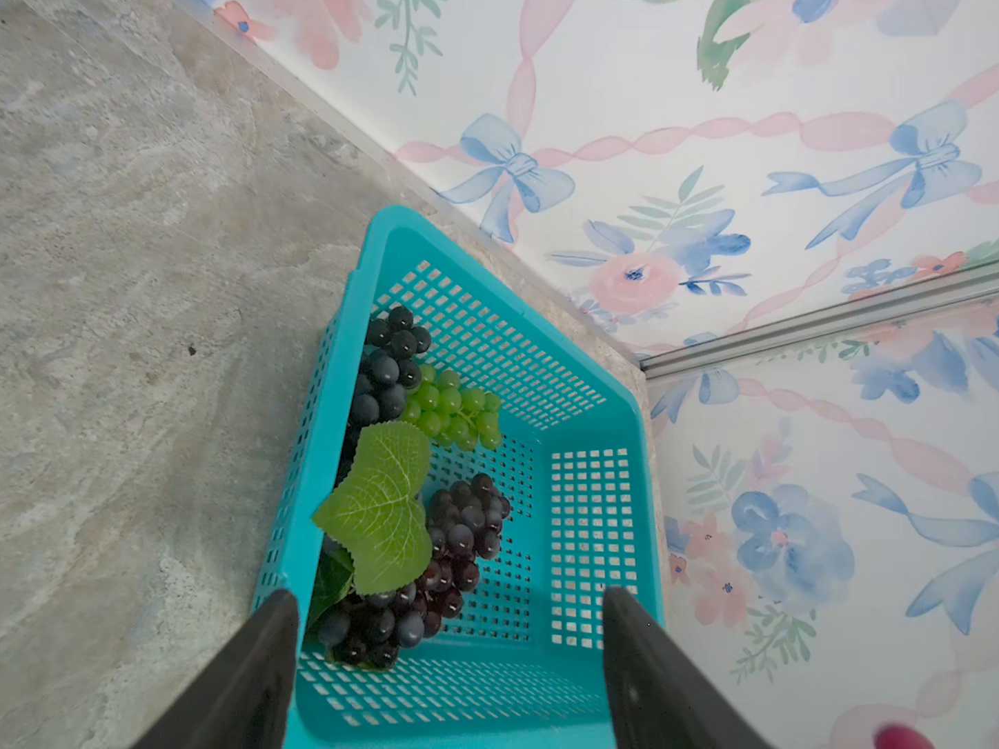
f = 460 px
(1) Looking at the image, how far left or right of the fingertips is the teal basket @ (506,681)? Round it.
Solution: Right 4 cm
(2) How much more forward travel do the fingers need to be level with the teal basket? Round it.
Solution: 12 cm
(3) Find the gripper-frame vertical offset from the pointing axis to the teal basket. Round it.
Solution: Down 25 cm
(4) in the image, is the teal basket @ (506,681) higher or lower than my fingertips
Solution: Lower
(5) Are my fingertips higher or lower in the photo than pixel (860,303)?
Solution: Lower
